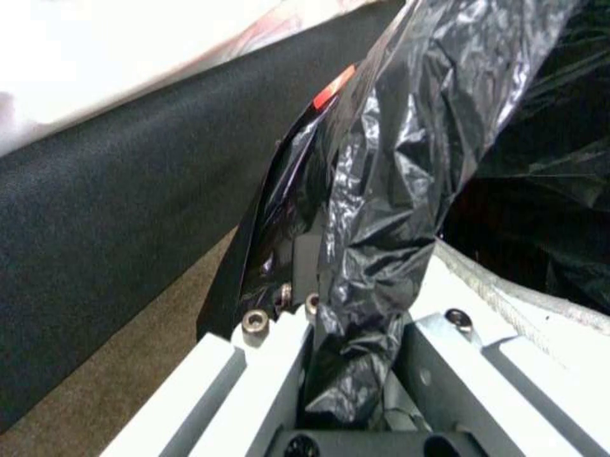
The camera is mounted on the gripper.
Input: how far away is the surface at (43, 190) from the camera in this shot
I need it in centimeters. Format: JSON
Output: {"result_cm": 17.6}
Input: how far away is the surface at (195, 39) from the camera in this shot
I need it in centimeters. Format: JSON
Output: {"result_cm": 20.5}
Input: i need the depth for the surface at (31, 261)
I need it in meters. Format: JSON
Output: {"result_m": 0.184}
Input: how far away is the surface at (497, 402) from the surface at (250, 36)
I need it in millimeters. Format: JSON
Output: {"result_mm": 259}
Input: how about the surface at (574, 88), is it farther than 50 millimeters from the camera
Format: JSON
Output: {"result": true}
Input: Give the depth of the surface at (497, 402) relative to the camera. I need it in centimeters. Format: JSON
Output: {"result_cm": 6.4}
